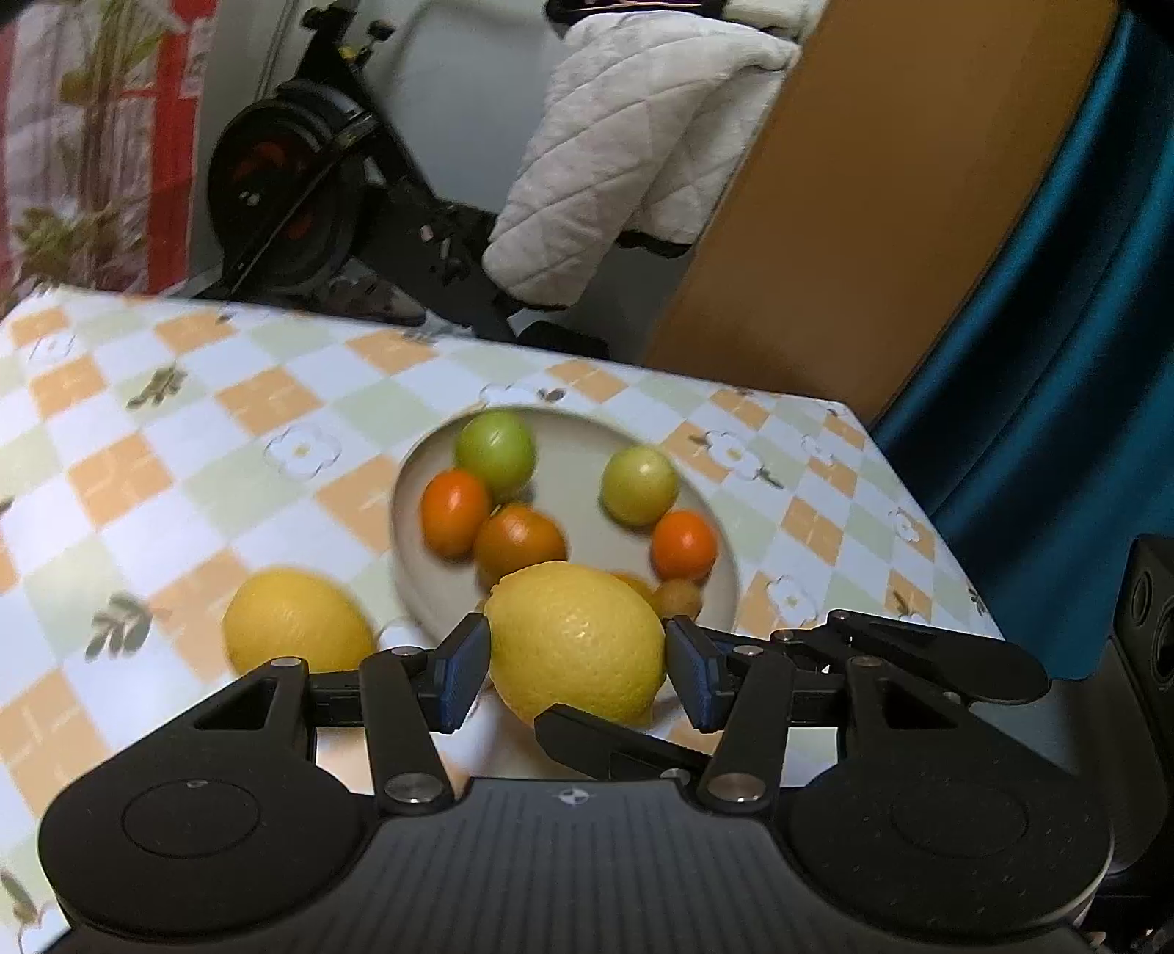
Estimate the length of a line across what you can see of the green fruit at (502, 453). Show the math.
Physical size ≈ 4.4 cm
Endpoints: (467, 423), (530, 476)
Apparent size = √((530 - 467)² + (476 - 423)²) = 82 px
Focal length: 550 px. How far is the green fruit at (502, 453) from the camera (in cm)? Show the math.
Distance = focal length · physical size / apparent size = 550 · 4.4 / 82 = 29.5 cm
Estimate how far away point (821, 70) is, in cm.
40.0
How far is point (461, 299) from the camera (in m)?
1.035
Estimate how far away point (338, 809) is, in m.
0.053
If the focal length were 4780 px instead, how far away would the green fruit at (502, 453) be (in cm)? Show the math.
Distance = focal length · physical size / apparent size = 4780 · 4.4 / 82 = 256.5 cm
